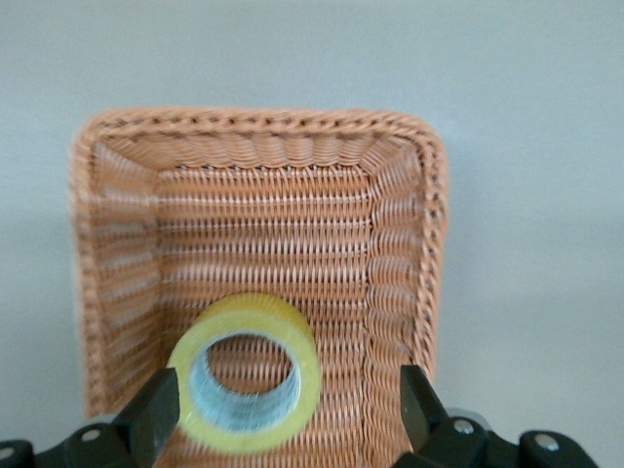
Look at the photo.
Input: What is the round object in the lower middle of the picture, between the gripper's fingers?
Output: It is a roll of yellow tape.
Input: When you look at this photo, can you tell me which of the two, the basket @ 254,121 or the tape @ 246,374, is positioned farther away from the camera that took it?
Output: The tape.
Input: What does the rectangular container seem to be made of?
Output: It seems to be made of woven wicker or a similar woven material.
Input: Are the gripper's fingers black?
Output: Yes, the gripper's fingers are black.
